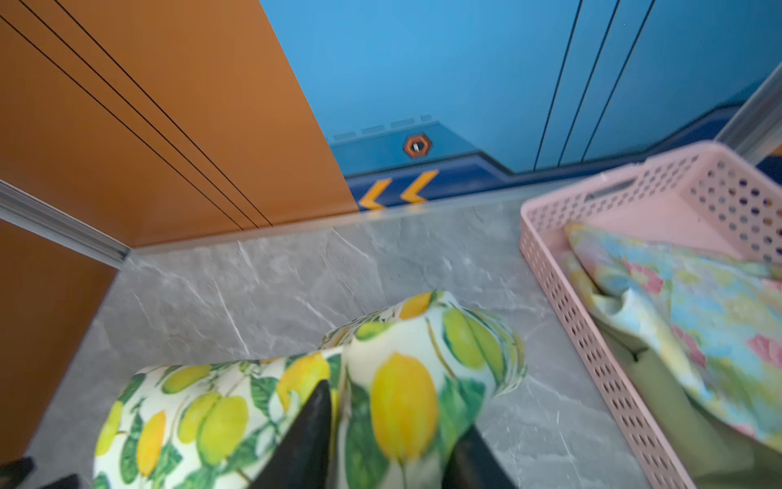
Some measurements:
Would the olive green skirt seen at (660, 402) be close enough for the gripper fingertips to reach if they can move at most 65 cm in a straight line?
yep
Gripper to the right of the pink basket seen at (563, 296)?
nope
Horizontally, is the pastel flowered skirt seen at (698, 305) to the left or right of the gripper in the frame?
right
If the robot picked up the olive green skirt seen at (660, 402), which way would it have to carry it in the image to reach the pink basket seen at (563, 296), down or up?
up
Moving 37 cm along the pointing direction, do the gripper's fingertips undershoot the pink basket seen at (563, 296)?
nope
